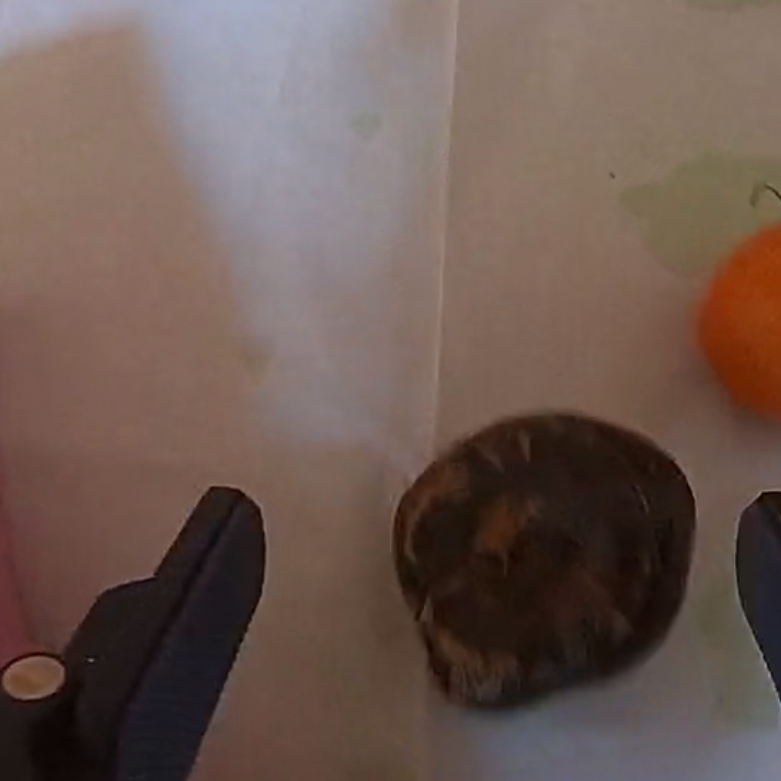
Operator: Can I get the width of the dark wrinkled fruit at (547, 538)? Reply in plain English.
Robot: It's about 0.05 m across.
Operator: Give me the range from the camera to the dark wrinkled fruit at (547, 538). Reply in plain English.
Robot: 0.13 m or so.
